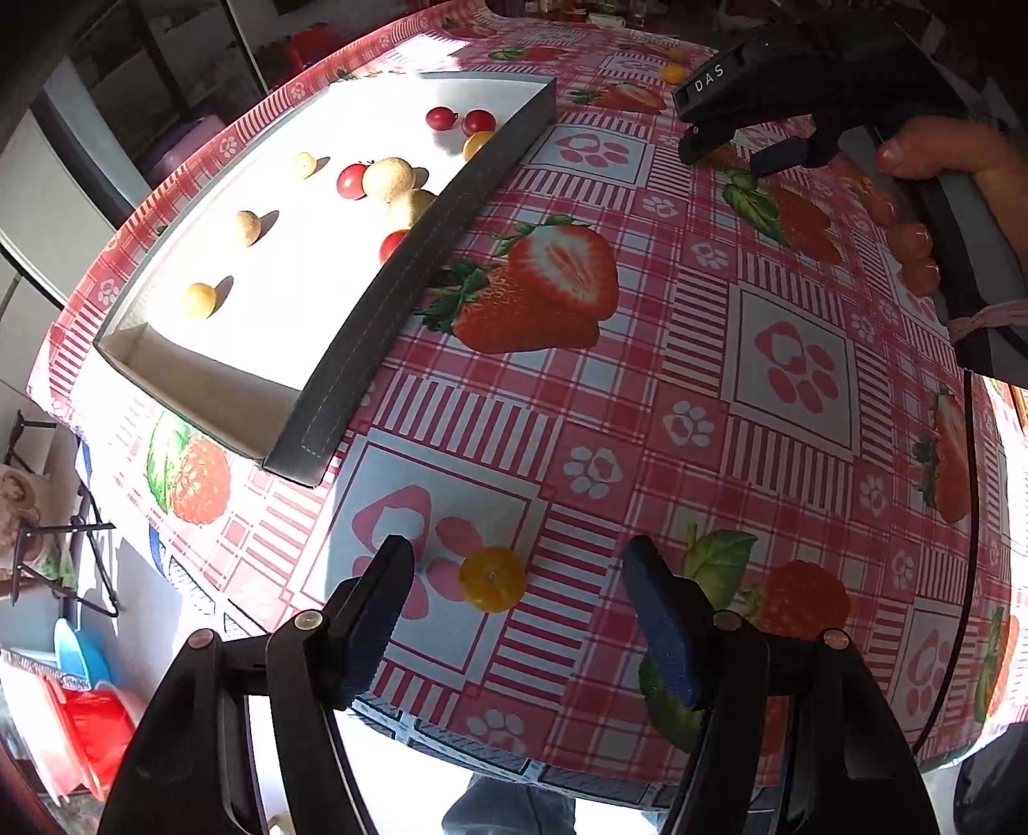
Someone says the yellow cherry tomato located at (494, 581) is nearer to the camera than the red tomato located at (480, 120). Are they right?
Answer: yes
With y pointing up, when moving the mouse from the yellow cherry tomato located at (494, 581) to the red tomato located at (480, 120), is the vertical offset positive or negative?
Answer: positive
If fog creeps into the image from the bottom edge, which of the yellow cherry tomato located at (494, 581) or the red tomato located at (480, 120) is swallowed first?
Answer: the yellow cherry tomato
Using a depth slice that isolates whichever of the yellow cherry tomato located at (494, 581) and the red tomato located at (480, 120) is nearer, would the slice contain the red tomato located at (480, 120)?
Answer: no
